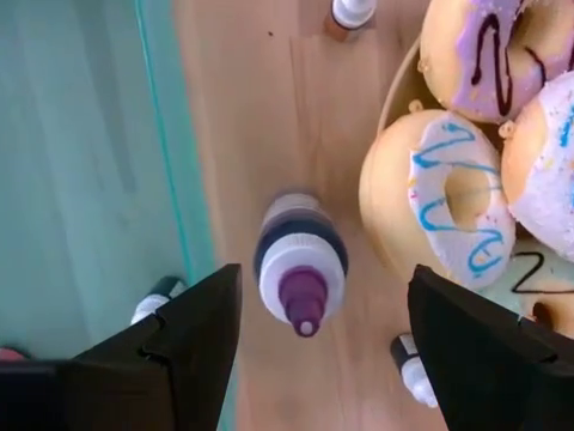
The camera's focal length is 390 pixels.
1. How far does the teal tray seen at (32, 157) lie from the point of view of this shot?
207 millimeters
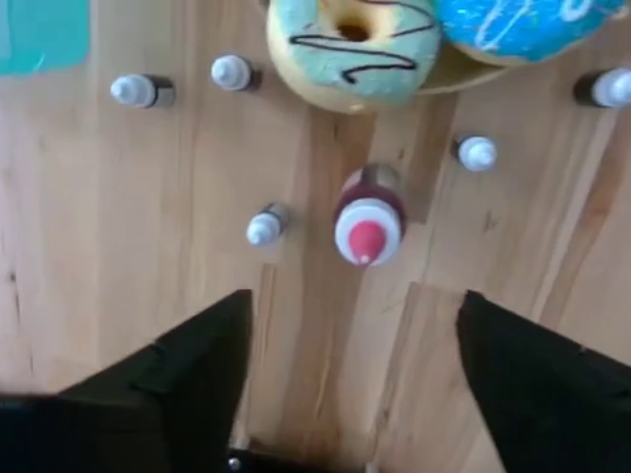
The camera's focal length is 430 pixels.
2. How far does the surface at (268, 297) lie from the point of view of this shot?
298 millimeters
